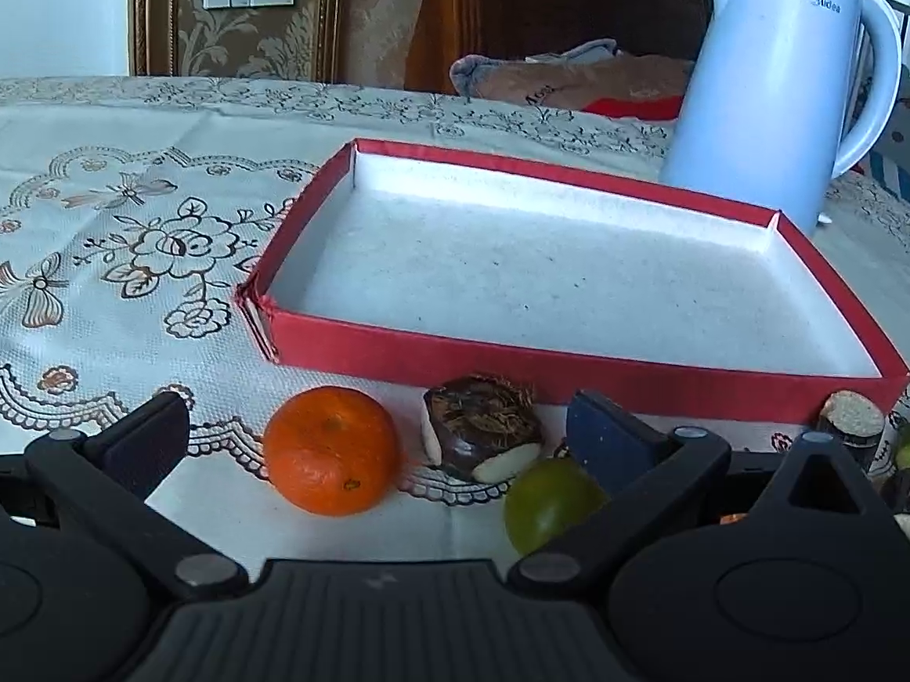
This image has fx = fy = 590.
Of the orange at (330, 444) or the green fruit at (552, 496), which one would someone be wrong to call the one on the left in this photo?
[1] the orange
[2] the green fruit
[2] the green fruit

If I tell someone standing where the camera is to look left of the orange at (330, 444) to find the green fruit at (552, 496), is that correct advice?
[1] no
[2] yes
[1] no

